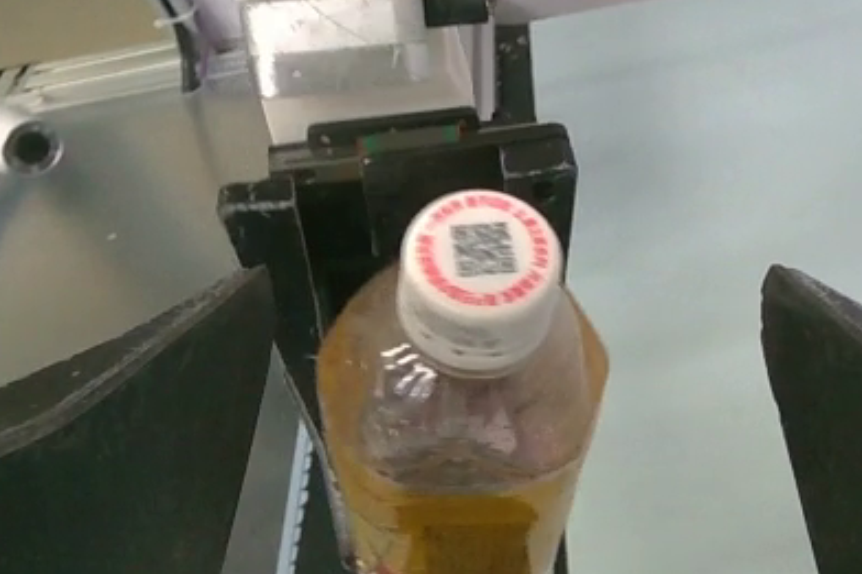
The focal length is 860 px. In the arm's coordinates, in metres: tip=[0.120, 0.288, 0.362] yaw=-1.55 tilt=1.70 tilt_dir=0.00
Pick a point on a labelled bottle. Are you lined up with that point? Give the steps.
Labelled bottle: at (460, 368)
Where the gripper would land if lowered straight down: (521, 306)
Offset right in the picture ≈ -0.014 m
Offset up in the picture ≈ -0.001 m
Picture right, in the arm's axes = (cos(yaw), sin(yaw)) = (cos(-1.55), sin(-1.55)) = (0.021, -1.000)
Picture up, in the arm's axes = (-sin(yaw), cos(yaw)) = (1.000, 0.021)
Move = offset right * picture right + offset up * picture up = -0.014 * (0.021, -1.000) + (-0.001) * (1.000, 0.021) = (-0.001, 0.014) m
Goal = tip + move = (0.120, 0.288) + (-0.001, 0.014) = (0.119, 0.302) m
Distance to move = sqrt((-0.001)^2 + 0.014^2) = 0.014 m
Lined up (within 0.02 m)? 0.014 < 0.02, so yes
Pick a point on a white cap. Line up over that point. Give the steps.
White cap: at (480, 254)
Where the gripper would land if lowered straight down: (521, 306)
Offset right in the picture ≈ -0.007 m
Offset up in the picture ≈ 0.009 m
Picture right, in the arm's axes = (cos(yaw), sin(yaw)) = (cos(-1.55), sin(-1.55)) = (0.021, -1.000)
Picture up, in the arm's axes = (-sin(yaw), cos(yaw)) = (1.000, 0.021)
Move = offset right * picture right + offset up * picture up = -0.007 * (0.021, -1.000) + 0.009 * (1.000, 0.021) = (0.009, 0.007) m
Goal = tip + move = (0.120, 0.288) + (0.009, 0.007) = (0.129, 0.295) m
Distance to move = sqrt(0.009^2 + 0.007^2) = 0.011 m
Already lined up (within 0.02 m)? 0.011 < 0.02, so yes
